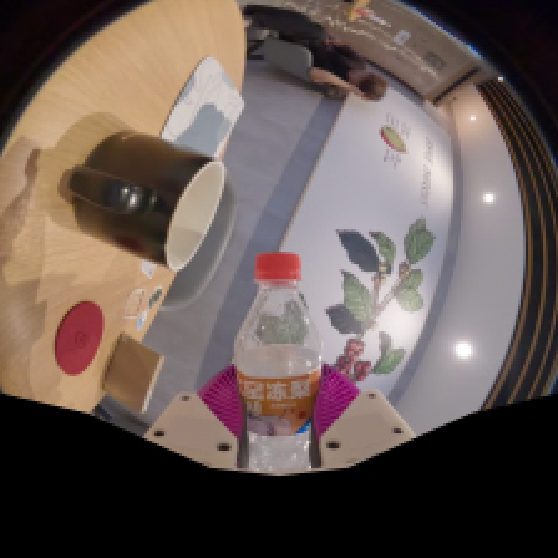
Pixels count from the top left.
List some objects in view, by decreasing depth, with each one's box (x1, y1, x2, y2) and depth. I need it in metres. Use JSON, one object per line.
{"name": "grey chair", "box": [159, 179, 237, 311], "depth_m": 0.920}
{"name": "wooden block", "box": [102, 334, 164, 414], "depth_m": 0.231}
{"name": "black mug", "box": [67, 132, 227, 272], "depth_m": 0.096}

